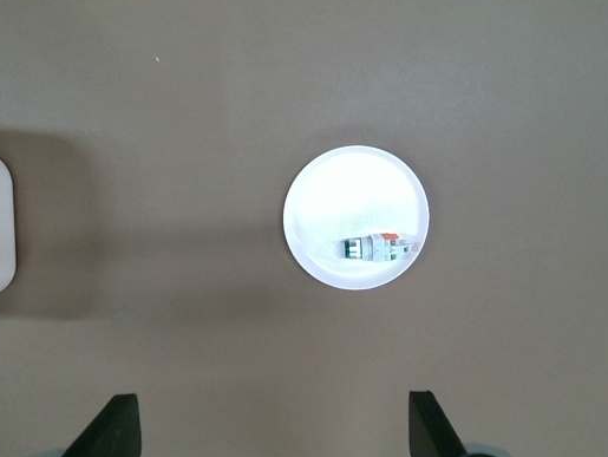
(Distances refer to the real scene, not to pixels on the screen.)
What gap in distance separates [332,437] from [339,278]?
24.0 cm

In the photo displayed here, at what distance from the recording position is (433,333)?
24.34 inches

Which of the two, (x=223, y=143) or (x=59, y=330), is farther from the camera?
(x=59, y=330)

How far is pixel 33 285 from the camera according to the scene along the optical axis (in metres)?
0.63

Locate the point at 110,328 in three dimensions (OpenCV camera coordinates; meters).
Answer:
(-0.271, 0.140, 0.634)

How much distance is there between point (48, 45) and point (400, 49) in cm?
44.2

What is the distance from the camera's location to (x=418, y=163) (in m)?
0.58

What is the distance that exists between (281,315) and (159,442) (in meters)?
0.27

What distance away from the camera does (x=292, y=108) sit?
57.8 cm

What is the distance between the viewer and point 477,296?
0.61 metres

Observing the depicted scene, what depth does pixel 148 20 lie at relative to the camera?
1.862ft

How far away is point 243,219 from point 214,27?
0.791ft

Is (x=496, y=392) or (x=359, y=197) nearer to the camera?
(x=359, y=197)

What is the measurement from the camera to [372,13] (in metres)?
0.56

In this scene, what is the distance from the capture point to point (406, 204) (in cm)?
58.7

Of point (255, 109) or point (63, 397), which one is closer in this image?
point (255, 109)

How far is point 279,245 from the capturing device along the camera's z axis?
1.992 ft

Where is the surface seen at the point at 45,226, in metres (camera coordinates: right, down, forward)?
(-0.349, -0.003, 0.614)

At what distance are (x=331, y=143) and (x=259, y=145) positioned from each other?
0.09 m

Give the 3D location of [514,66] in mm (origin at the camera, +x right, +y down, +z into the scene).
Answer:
(258, -199, 560)

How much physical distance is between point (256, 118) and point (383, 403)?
1.394 ft
